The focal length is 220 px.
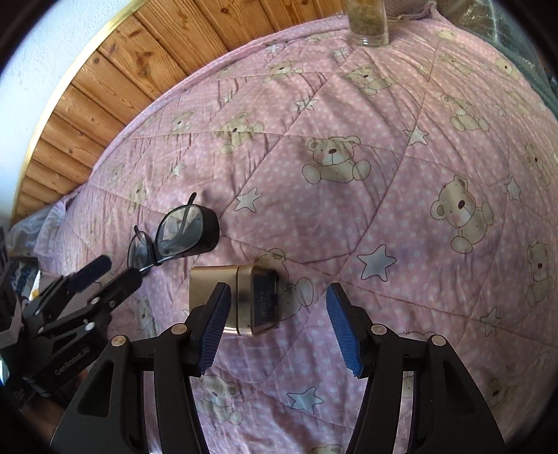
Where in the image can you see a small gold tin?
(241, 297)

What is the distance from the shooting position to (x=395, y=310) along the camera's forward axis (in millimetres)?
131

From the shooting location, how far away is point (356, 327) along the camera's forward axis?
78 millimetres

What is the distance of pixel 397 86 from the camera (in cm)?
18.0

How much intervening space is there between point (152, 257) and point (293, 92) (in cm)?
25.5

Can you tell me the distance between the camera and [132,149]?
33.4 centimetres

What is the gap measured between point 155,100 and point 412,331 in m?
0.536

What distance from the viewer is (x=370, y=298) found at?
0.140 m

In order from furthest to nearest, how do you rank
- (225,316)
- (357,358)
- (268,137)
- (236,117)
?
(236,117) > (268,137) > (225,316) > (357,358)

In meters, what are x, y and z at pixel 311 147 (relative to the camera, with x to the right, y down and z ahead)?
(0.034, -0.079, 0.192)

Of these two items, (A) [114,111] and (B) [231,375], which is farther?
(A) [114,111]

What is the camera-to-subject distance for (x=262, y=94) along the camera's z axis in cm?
24.2

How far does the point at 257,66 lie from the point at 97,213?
0.410m

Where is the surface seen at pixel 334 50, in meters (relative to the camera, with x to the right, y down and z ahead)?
(0.089, -0.274, 0.230)

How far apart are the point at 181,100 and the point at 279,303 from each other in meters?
0.386

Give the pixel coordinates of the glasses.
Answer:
(178,234)

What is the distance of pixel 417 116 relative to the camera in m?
0.162

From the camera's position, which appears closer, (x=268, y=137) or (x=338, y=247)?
(x=338, y=247)

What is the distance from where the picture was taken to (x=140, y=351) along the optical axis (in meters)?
0.062
